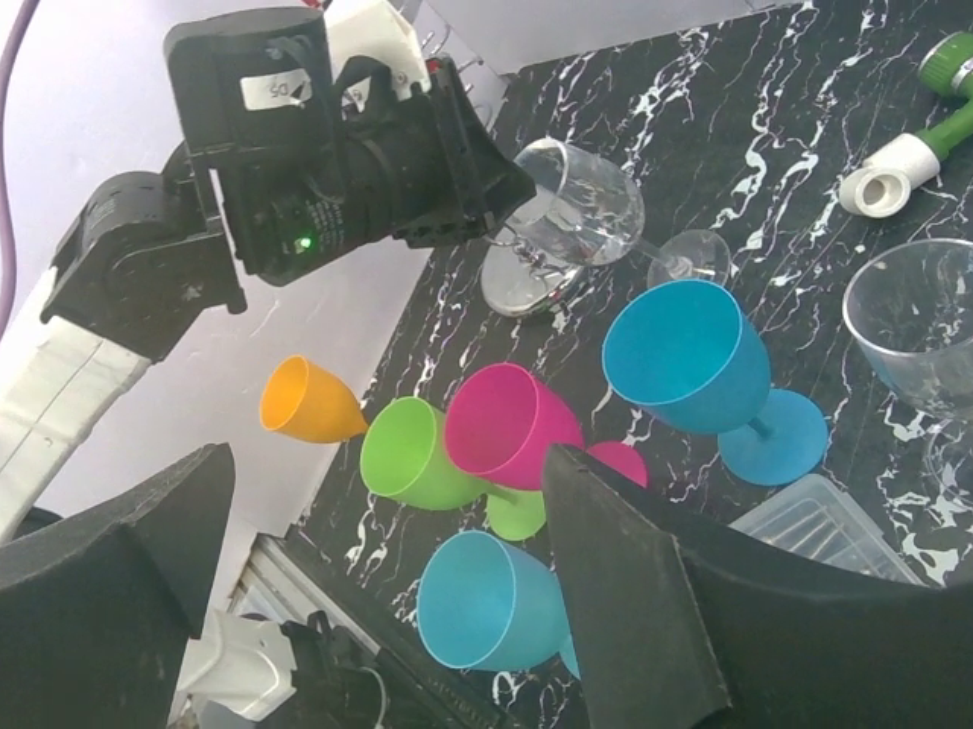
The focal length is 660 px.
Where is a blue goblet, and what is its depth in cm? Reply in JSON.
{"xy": [686, 357], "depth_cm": 43.8}
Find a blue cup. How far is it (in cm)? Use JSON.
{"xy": [490, 599], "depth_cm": 46.3}
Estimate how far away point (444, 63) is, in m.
0.349
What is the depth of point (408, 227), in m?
0.396
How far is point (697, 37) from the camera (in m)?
0.696
